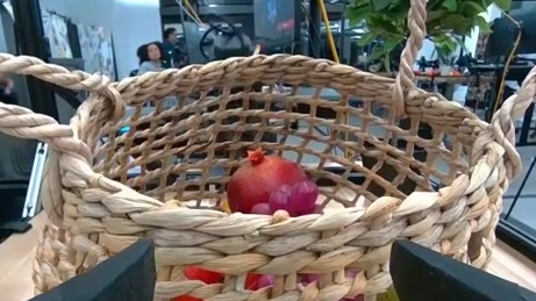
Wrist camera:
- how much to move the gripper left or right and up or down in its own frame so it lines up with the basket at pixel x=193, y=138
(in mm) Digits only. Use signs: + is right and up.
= -59, -27
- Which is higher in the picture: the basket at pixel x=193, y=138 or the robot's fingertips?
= the basket at pixel x=193, y=138
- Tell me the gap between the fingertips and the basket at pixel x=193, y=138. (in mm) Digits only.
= 269
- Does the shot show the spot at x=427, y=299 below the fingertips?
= yes
